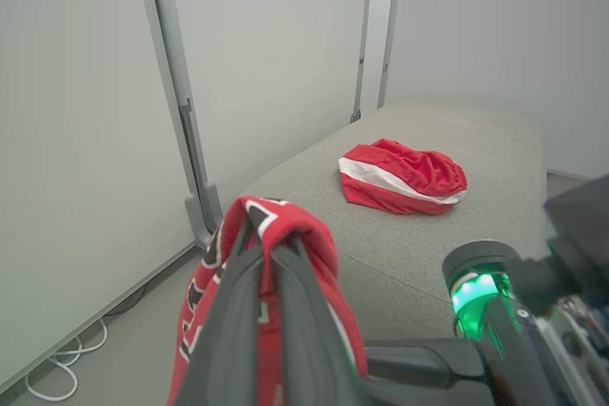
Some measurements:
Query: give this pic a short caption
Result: robot gripper picking up sportswear-like fabric
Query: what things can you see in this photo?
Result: a gripper holding red fabric with white and black markings, another red and white cloth item on a grey padded surface, pale partition panels, a white cable on the floor and part of a robot with a green light.
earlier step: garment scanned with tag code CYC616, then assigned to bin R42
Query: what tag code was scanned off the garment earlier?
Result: CYC616
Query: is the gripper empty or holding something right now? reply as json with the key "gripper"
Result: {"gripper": "holding something"}
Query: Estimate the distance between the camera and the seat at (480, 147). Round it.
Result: Roughly 0.67 m
